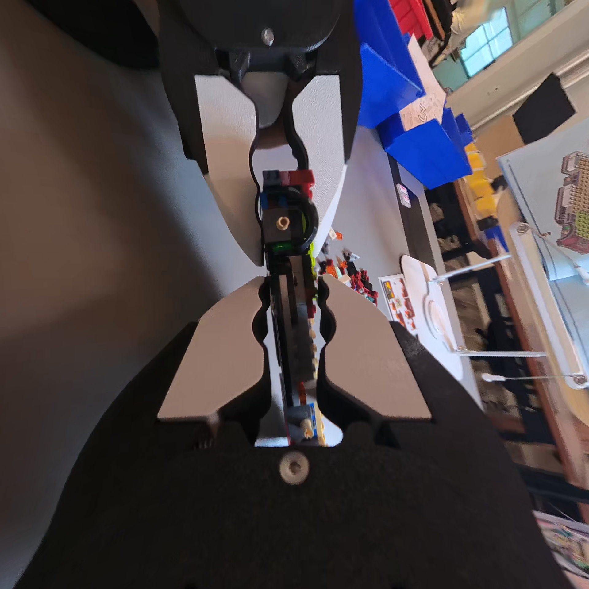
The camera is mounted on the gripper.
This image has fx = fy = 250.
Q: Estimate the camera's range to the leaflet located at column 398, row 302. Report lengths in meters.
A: 0.382 m
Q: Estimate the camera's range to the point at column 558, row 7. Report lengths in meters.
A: 3.532 m
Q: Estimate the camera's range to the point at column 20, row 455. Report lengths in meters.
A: 0.105 m
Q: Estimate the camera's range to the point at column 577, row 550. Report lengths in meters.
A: 0.339 m
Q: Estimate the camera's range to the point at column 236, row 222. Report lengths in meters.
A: 0.135 m
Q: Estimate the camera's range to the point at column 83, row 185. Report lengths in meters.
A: 0.145 m
